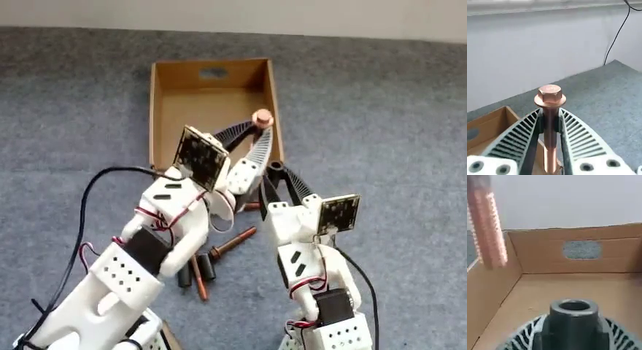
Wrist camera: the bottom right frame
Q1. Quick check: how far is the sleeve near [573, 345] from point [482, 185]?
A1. My estimate is 0.062 metres.

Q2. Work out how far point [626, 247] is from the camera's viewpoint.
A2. 0.328 metres or so.

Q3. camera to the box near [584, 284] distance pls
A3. Around 0.358 metres.

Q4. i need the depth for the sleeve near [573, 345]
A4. 0.110 metres or so.

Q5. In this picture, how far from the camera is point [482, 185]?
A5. Maybe 0.098 metres.

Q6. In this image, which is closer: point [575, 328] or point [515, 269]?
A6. That would be point [575, 328].

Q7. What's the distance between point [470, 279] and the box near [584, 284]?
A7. 0.123 metres

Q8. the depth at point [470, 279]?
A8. Estimated at 0.321 metres.

